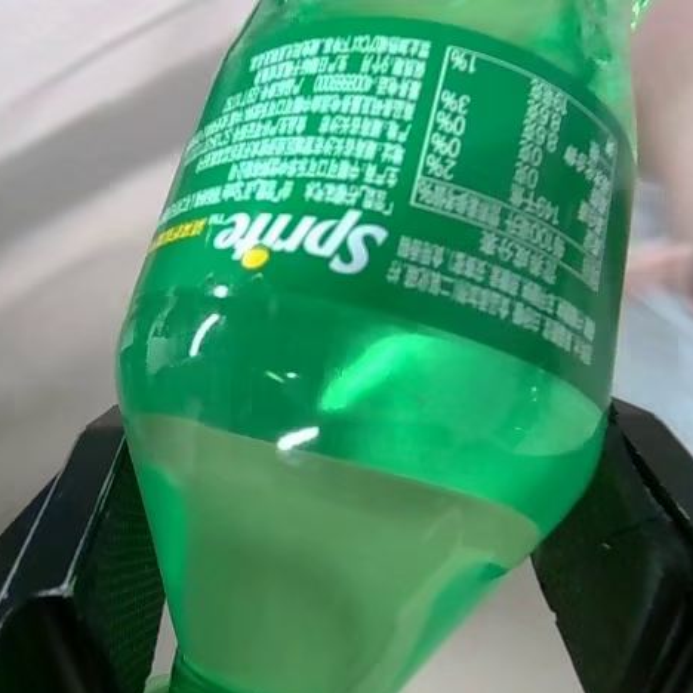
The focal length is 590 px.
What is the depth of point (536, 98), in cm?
6.0
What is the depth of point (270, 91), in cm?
6.4
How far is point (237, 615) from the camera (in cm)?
6.3
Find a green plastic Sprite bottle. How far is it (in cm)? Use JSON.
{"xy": [390, 298], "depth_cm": 5.3}
